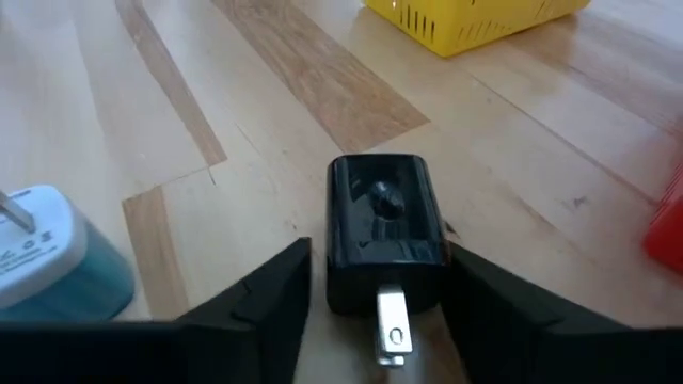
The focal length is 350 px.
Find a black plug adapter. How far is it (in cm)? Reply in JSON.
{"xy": [387, 245], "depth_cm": 8.4}
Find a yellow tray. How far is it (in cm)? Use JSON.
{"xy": [454, 26], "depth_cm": 17.6}
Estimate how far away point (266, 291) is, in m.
0.070
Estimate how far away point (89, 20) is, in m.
0.221
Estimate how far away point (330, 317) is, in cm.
10.5
